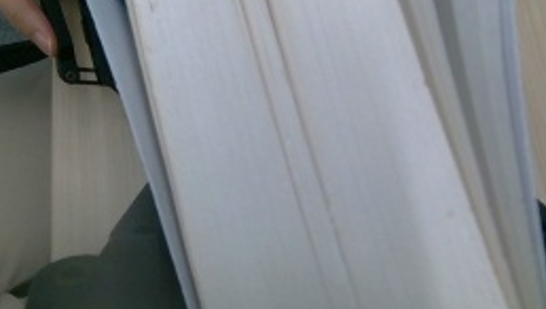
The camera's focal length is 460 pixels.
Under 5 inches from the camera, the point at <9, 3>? No.
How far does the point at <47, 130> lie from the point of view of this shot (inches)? 16.6 inches.
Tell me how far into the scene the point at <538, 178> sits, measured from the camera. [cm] 28.9 centimetres.
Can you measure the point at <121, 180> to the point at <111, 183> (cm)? 0.7 centimetres.
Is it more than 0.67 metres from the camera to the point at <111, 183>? No.
